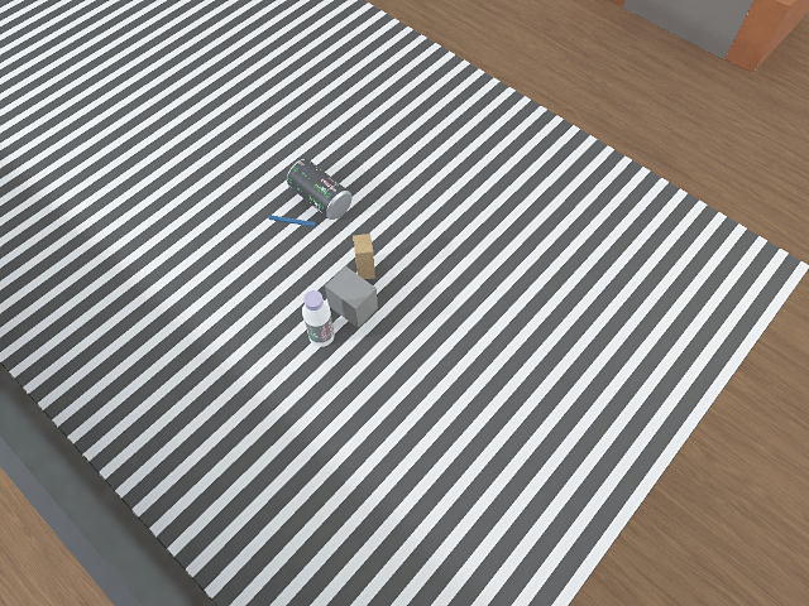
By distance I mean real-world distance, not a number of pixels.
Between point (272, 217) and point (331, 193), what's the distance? About 0.135 metres.
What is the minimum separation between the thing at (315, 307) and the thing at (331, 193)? About 0.214 metres.
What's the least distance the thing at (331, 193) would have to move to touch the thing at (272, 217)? About 0.021 metres.
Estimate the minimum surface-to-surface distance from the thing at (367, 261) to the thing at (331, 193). About 0.099 metres.
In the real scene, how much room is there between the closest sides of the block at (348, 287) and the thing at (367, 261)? About 0.022 metres.
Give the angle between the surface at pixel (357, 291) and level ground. About 0 deg.
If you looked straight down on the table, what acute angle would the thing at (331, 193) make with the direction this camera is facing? About 46 deg.
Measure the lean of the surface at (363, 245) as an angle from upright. About 89 deg.
